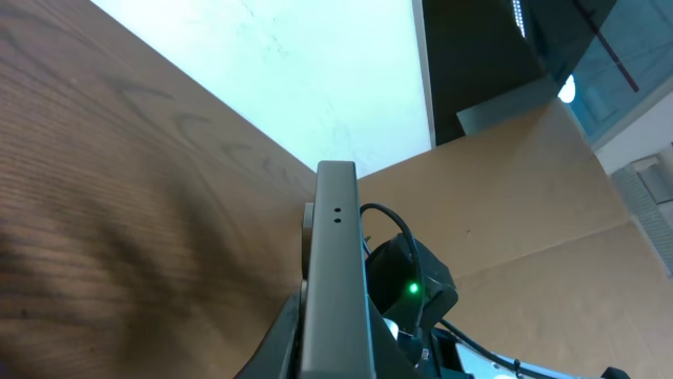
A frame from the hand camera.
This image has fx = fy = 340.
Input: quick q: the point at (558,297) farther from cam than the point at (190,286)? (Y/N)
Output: Y
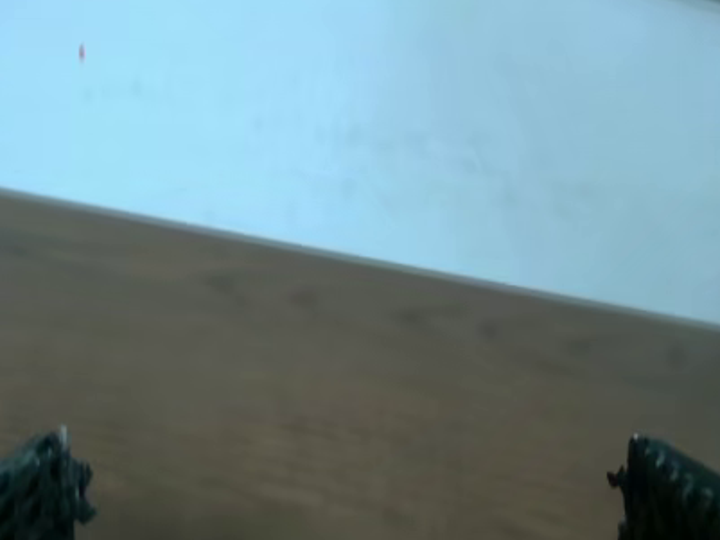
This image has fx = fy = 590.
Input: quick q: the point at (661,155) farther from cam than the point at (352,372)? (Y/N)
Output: Y
